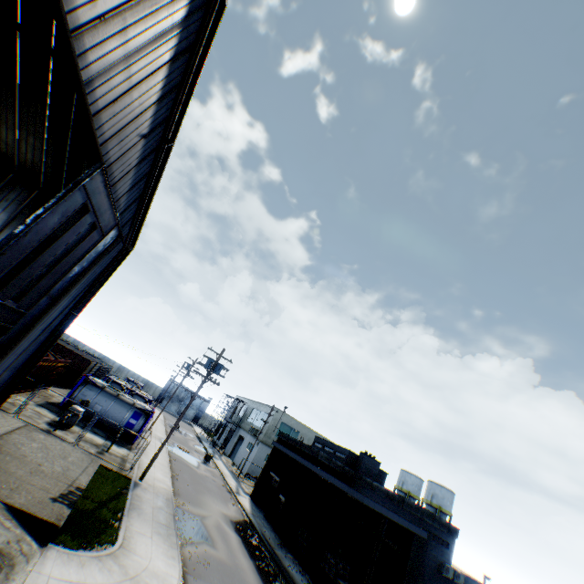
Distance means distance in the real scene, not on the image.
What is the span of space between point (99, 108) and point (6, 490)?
43.1ft

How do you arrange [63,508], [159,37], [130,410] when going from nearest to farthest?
1. [159,37]
2. [63,508]
3. [130,410]

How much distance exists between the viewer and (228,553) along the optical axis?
1672 cm

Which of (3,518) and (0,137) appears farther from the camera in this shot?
(0,137)

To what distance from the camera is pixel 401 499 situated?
21438 millimetres

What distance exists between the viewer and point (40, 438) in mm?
15500

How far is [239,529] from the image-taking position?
2122 cm

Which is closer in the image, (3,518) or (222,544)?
(3,518)

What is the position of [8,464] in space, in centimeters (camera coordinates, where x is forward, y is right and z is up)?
(1165, -1130, -690)

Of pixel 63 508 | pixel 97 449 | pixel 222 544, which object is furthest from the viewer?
pixel 97 449

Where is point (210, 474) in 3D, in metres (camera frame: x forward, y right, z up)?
(32.03, -8.96, -20.07)

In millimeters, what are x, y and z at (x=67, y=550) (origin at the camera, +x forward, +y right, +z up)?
(9859, -7595, -8735)

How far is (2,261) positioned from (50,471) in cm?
992

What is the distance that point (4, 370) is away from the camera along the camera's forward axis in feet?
45.8

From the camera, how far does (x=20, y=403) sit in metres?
20.3

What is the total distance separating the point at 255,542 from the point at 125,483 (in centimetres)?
1006

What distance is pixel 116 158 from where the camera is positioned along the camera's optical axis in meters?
11.0

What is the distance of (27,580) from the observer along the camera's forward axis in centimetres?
803

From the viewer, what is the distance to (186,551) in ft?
47.3

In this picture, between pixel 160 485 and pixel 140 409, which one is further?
pixel 140 409

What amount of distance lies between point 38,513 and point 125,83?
1442cm

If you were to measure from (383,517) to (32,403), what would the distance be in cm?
2571

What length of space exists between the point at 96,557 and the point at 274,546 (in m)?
15.3
